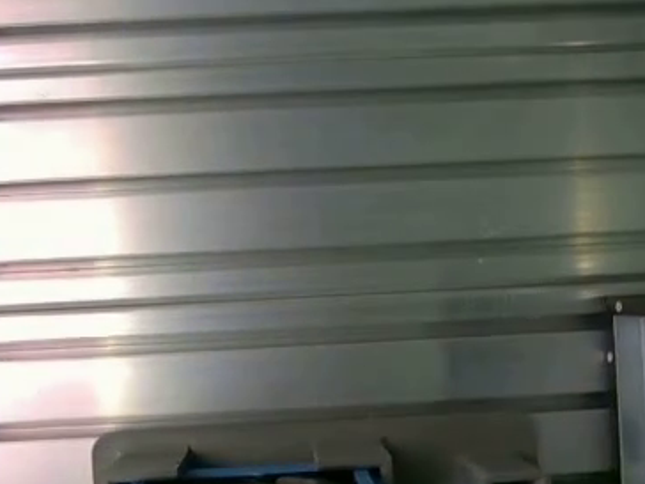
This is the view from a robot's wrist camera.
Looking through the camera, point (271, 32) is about 35.9 centimetres away.
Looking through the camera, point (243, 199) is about 35.1 centimetres away.
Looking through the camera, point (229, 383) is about 34.3 centimetres away.
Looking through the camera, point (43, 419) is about 33.7 centimetres away.
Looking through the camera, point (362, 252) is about 35.3 centimetres away.
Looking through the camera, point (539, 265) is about 35.8 centimetres away.
